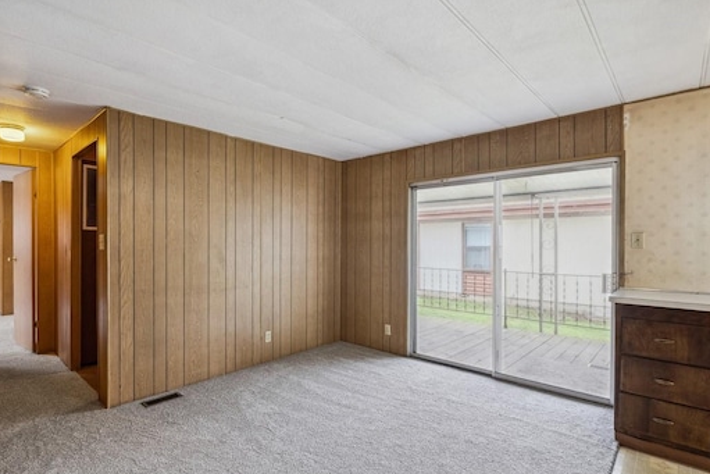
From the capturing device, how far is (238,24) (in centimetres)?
191

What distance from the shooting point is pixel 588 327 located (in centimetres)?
621

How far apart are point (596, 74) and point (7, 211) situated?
797 centimetres

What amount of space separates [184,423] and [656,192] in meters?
3.81

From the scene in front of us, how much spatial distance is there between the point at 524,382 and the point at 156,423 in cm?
311

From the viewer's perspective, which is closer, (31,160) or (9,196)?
(31,160)

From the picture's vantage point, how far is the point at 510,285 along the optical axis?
7012mm

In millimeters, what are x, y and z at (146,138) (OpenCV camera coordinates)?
(-1735, -812, 3211)

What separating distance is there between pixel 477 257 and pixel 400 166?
4406 millimetres

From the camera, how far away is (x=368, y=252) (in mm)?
4800

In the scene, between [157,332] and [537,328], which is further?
[537,328]

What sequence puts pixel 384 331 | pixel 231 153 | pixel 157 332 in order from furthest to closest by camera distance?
1. pixel 384 331
2. pixel 231 153
3. pixel 157 332

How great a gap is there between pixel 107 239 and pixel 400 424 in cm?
261

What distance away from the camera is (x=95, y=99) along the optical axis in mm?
2810

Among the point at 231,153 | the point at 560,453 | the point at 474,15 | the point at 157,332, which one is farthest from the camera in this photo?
the point at 231,153

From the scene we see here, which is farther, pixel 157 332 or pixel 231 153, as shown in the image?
pixel 231 153

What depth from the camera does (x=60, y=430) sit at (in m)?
2.52

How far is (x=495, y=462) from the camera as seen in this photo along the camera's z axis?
2.32 m

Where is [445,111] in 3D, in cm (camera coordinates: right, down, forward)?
(71, -100, 328)

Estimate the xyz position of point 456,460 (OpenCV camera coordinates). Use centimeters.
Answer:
(60, 134, 231)

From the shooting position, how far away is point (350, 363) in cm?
412

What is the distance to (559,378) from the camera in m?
3.76

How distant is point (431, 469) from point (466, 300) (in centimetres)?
627
